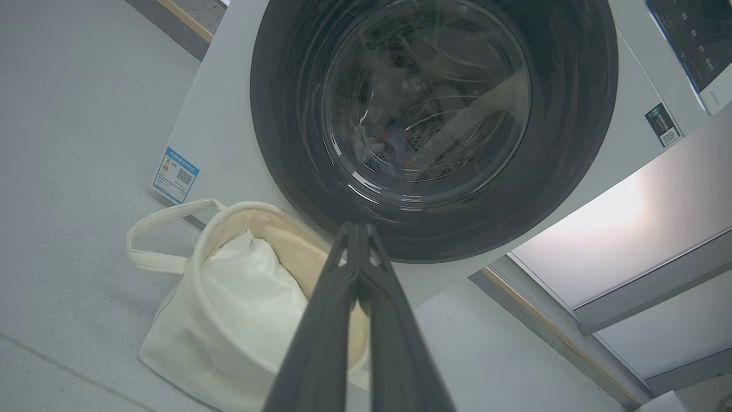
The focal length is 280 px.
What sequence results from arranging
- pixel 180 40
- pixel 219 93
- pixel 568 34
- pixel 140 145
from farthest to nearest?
pixel 180 40 > pixel 140 145 > pixel 219 93 > pixel 568 34

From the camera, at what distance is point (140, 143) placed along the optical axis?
657 millimetres

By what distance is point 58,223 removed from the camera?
45.1 cm

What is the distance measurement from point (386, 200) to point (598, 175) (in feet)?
1.099

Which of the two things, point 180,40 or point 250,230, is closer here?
point 250,230

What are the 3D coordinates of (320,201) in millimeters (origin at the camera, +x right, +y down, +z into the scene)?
(-73, 6, 471)

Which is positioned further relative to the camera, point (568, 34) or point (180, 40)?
point (180, 40)

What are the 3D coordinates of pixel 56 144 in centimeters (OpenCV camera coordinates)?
(-61.0, -10.5, 52.7)

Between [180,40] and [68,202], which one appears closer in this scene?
[68,202]

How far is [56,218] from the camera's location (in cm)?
45.4

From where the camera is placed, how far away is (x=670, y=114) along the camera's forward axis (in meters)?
0.361

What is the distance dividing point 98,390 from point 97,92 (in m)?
0.674

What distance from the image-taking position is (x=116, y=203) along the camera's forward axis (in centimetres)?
53.5

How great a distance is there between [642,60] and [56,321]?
0.866 meters

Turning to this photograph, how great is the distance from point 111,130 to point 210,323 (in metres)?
0.595

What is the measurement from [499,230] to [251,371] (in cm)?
39.7

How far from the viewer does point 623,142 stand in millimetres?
390

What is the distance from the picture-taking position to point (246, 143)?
480 mm

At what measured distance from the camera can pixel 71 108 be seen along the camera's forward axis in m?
0.594

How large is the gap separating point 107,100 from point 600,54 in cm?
98.0

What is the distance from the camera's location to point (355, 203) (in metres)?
0.483

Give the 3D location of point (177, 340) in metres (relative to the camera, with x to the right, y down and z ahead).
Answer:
(-0.235, 0.180, 0.345)

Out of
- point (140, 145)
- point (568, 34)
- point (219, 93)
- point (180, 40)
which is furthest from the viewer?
point (180, 40)
